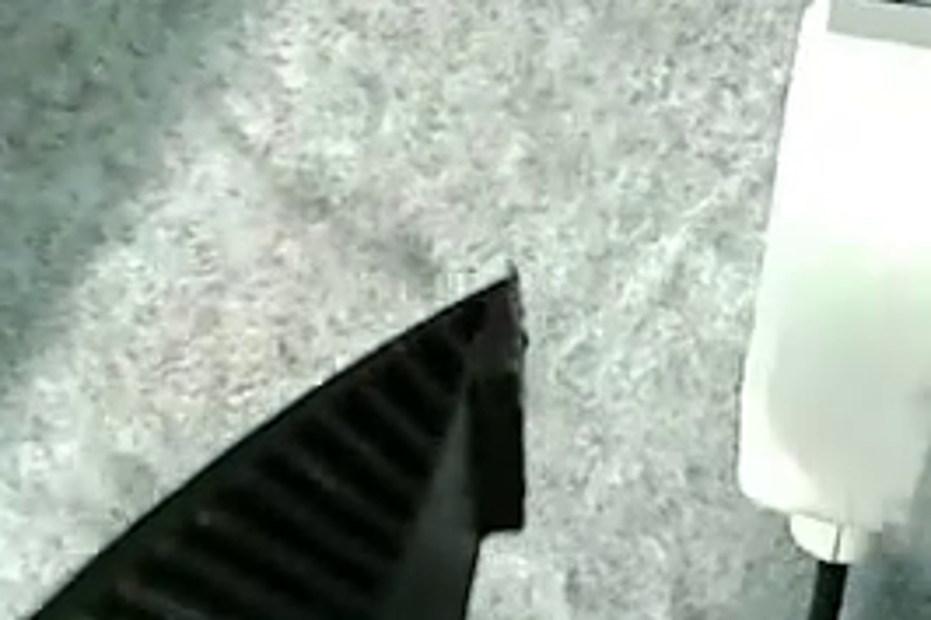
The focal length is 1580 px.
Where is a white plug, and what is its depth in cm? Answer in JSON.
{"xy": [901, 113], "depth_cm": 14.8}
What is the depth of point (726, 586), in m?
0.188
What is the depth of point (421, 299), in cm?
18.4
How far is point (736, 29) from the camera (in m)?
0.173
